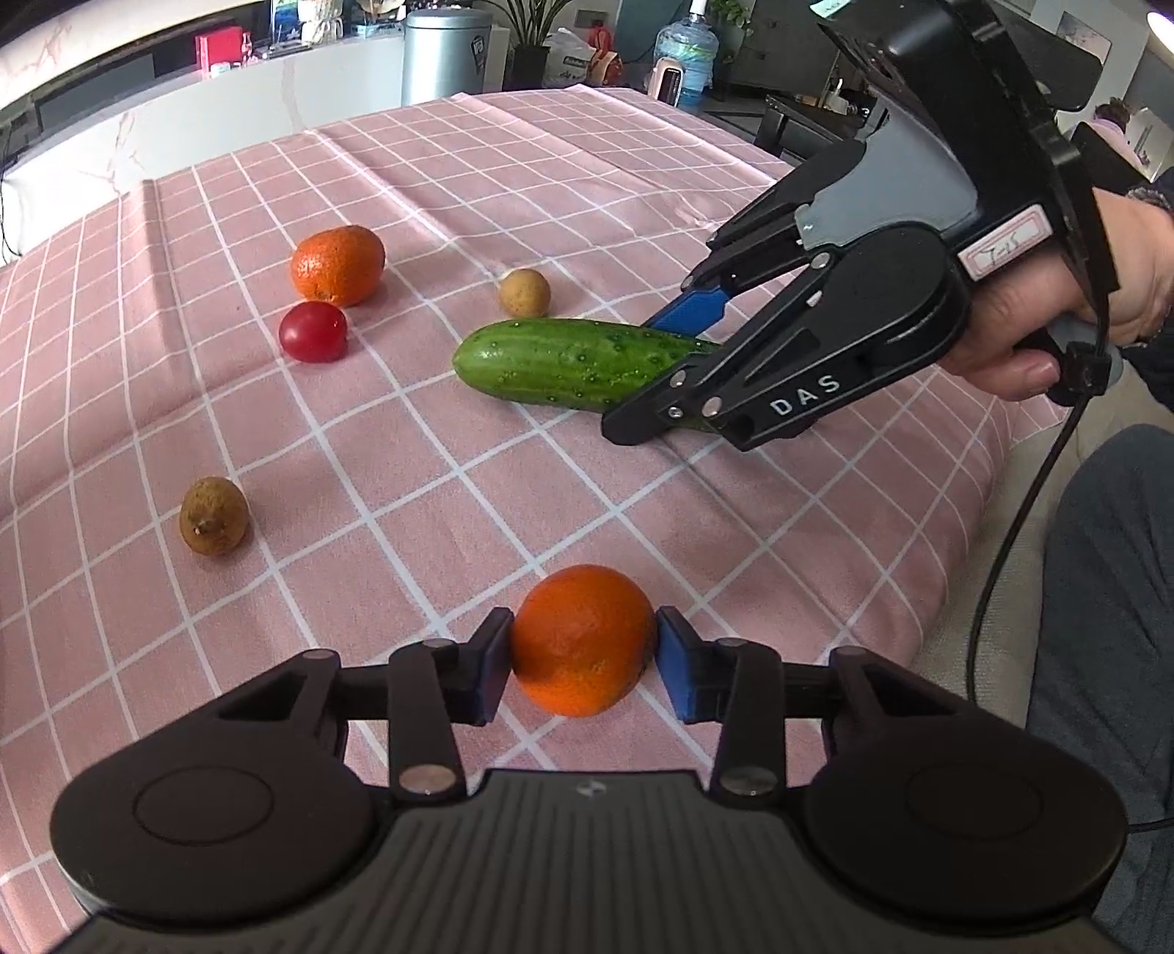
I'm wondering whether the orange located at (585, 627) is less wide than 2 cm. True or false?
false
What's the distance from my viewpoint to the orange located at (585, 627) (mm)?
136 mm
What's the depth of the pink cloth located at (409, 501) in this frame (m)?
0.191 m
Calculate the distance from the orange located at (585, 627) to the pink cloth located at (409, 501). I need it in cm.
9.0 cm
